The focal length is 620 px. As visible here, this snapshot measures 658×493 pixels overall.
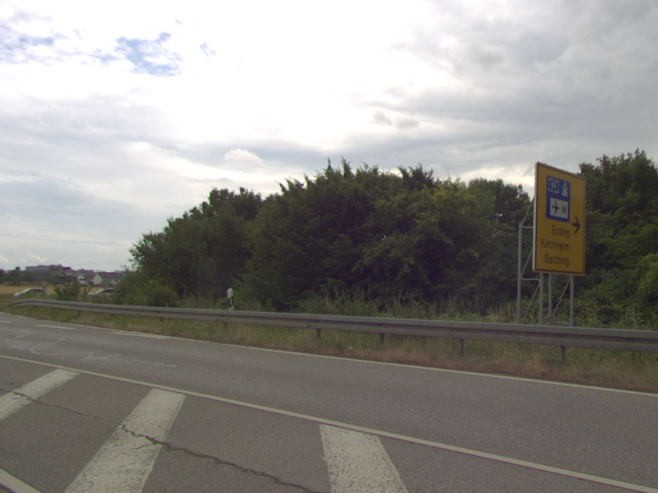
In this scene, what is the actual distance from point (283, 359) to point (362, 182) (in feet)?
51.9

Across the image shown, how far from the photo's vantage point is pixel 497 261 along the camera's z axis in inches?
867

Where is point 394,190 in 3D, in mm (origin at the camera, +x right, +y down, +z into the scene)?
(2669, -2210, 24887)

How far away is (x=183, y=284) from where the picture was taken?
1353 inches

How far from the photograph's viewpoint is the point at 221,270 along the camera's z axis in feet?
122

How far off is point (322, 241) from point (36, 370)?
47.1 ft

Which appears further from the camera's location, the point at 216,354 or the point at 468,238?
the point at 468,238

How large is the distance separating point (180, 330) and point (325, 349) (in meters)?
6.57

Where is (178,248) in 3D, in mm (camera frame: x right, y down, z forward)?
(-7733, 111, 33176)

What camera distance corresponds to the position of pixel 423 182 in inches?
1153

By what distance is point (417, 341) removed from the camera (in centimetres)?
1170

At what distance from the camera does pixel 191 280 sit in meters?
34.9

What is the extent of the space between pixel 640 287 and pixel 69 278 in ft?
101

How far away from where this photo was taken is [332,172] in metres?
27.5

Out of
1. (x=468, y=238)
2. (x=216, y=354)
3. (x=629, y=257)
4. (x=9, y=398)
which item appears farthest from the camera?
(x=468, y=238)

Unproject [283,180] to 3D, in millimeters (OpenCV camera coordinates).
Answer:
(-1980, -2868, 28237)

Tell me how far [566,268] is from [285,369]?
5.73 meters

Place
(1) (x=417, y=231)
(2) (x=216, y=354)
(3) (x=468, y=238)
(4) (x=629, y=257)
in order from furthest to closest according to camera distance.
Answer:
(3) (x=468, y=238)
(1) (x=417, y=231)
(4) (x=629, y=257)
(2) (x=216, y=354)

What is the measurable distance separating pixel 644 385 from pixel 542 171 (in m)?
4.69

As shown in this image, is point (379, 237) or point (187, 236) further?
point (187, 236)

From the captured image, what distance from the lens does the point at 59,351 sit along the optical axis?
14.5 metres

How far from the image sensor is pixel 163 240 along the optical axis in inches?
1573

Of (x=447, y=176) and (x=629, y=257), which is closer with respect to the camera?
(x=629, y=257)
